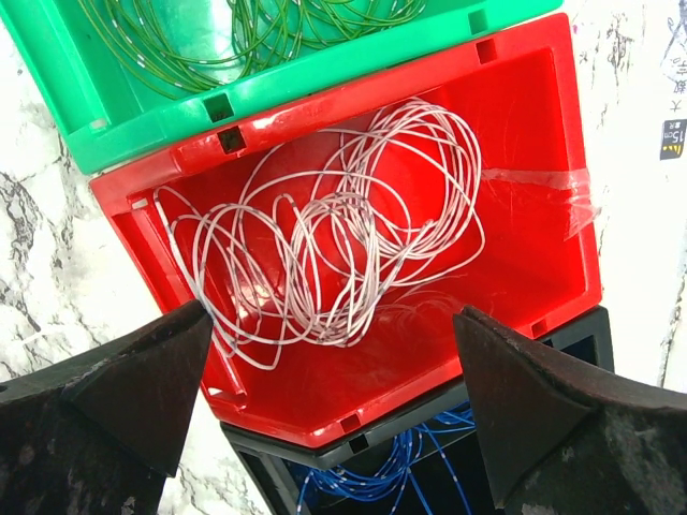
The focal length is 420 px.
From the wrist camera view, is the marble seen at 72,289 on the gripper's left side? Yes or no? yes
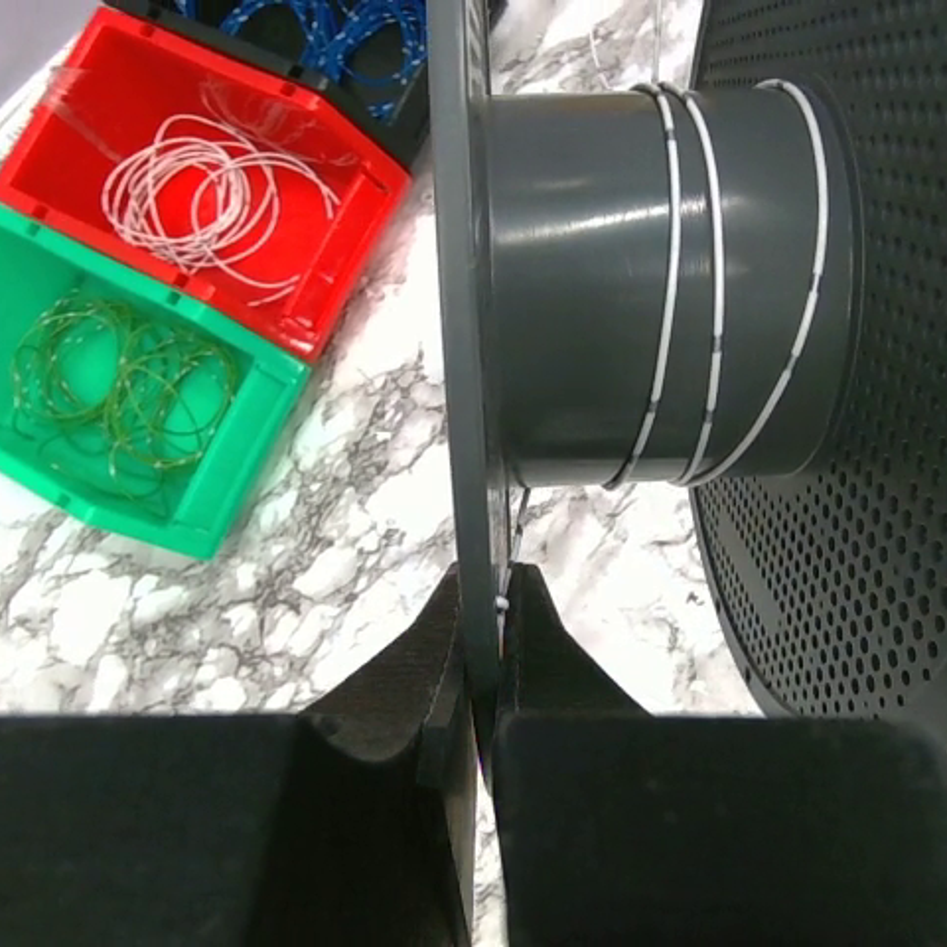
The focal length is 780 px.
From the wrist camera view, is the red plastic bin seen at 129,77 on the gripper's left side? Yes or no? yes
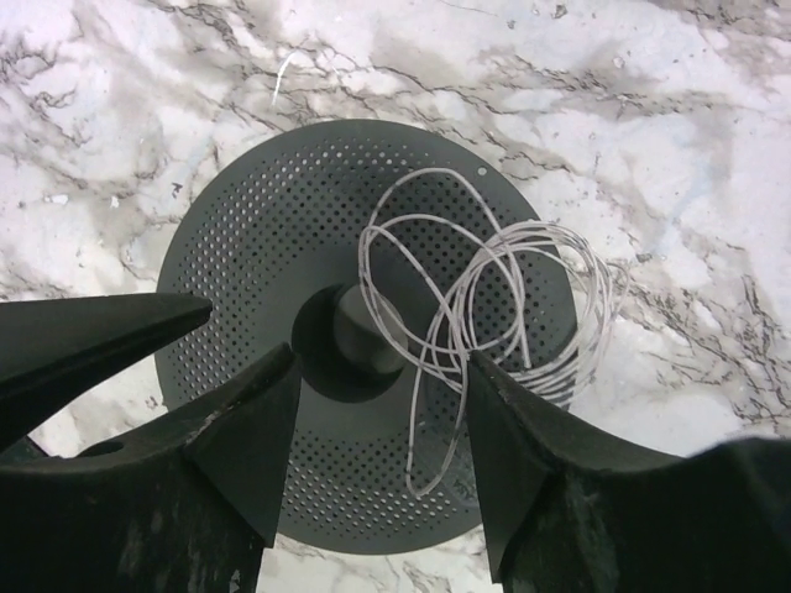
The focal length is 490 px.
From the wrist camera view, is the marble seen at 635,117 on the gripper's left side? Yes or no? no
